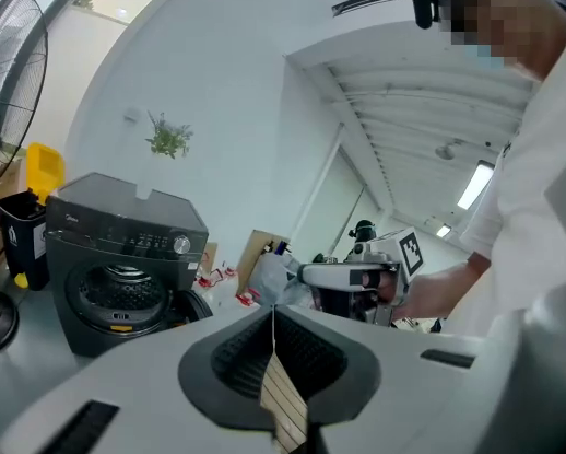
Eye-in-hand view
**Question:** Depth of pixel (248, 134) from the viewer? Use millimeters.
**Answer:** 1221 mm

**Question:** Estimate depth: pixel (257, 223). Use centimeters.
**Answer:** 165.1 cm

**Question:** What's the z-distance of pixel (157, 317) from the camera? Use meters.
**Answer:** 0.591 m

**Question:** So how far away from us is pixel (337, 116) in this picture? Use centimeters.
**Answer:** 180.1 cm

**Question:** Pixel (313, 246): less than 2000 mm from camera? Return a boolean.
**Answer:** false

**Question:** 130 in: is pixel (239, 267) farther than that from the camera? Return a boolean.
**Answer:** false

